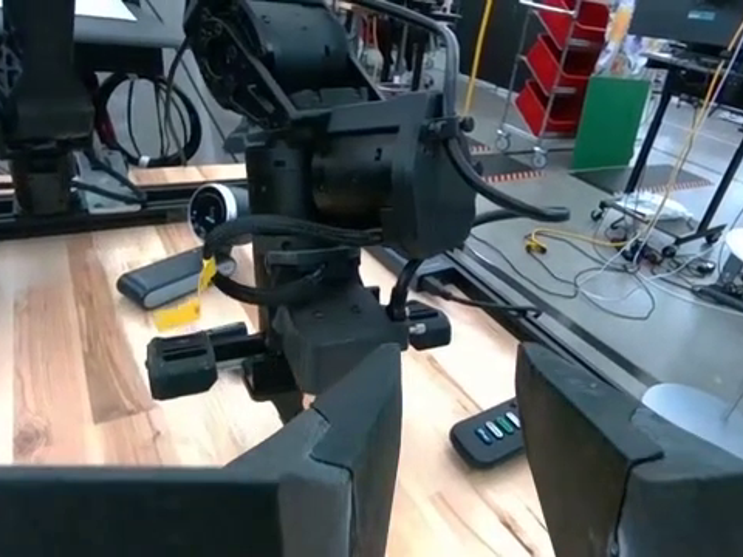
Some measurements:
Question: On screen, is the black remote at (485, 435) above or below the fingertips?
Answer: below

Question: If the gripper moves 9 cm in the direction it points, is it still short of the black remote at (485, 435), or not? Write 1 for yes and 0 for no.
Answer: 1

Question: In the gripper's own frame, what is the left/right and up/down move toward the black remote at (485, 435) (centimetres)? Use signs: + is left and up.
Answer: (-4.4, -17.3)

